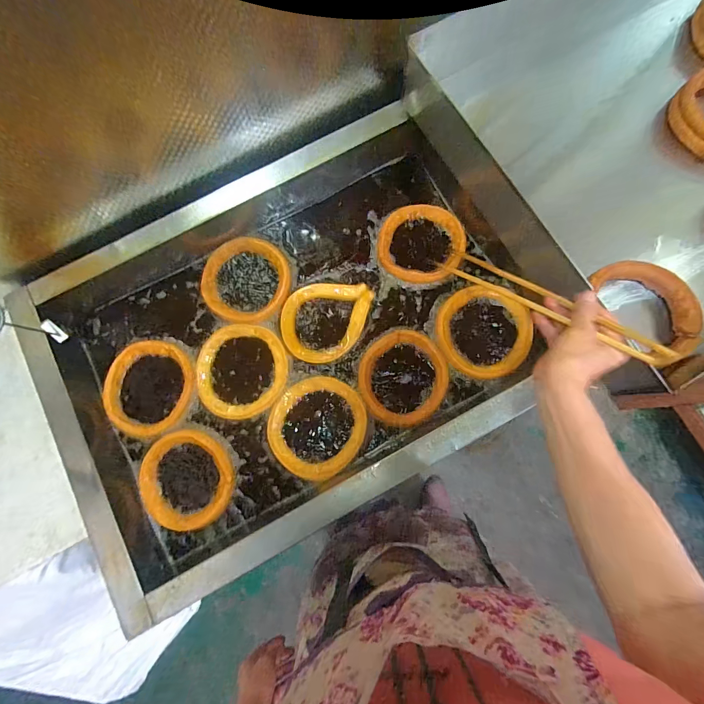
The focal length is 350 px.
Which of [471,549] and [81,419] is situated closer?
[471,549]

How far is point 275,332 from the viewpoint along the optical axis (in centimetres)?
64.3

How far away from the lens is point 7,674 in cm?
67.8

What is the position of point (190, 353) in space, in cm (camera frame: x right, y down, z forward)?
(-29.3, 0.2, 63.6)

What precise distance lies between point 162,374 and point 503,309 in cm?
62.0

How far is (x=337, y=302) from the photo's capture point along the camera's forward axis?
2.148 feet

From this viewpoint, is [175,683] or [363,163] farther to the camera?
[175,683]

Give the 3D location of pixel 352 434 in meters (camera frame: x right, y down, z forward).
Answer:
(0.000, 0.142, 0.599)

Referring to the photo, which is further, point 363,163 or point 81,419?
point 363,163

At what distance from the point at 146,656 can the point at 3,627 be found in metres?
0.317

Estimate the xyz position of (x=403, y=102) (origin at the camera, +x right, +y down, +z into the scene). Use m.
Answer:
(0.090, -0.440, 0.620)

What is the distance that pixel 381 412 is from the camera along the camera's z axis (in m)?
0.603

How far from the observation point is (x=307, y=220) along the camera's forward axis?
27.37 inches

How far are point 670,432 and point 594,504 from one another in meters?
1.170

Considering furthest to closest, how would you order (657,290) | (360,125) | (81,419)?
(360,125), (81,419), (657,290)

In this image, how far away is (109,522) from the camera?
1.652ft

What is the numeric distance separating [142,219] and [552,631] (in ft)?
2.458

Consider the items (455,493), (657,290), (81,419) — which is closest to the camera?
(657,290)

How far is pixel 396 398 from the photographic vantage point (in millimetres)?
610

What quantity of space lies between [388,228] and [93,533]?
2.274 ft

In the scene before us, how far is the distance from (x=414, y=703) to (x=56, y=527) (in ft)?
1.973

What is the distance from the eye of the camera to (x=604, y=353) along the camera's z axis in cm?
37.4

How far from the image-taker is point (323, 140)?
0.661 metres
